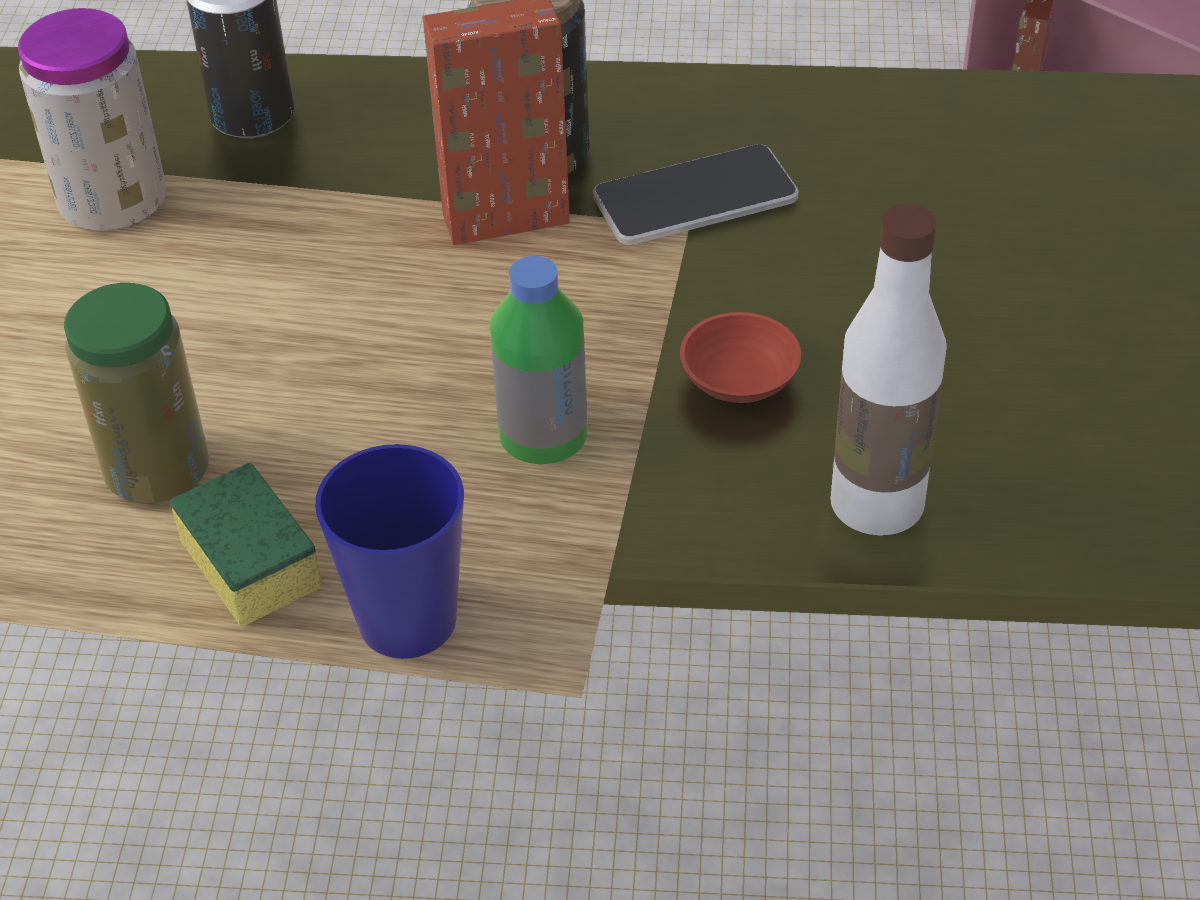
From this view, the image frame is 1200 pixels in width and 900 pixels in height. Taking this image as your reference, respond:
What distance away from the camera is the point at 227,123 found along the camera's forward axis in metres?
1.55

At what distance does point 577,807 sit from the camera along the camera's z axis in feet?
7.15

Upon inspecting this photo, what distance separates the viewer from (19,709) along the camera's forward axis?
90.11 inches

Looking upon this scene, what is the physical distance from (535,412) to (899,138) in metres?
0.44

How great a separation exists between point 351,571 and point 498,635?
11.7 cm

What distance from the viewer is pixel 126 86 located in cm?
141.7

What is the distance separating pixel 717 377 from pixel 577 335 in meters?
0.14

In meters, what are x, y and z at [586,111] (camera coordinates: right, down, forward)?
(-0.010, -0.253, 1.505)

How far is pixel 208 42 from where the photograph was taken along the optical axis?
4.931 feet

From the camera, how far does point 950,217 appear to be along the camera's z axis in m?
1.48

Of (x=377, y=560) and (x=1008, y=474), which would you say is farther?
(x=1008, y=474)

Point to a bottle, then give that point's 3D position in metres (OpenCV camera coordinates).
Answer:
(890, 385), at (0.170, -0.038, 1.173)

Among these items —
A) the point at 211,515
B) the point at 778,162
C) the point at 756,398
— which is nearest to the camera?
the point at 211,515

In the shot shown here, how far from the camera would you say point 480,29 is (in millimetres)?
1355

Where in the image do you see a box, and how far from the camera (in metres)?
[498, 118], 1.401 metres

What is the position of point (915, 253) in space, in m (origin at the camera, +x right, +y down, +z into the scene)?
(0.176, -0.109, 1.120)

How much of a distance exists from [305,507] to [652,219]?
0.36 metres

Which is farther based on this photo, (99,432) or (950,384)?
(950,384)

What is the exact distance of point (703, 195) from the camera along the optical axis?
1492mm
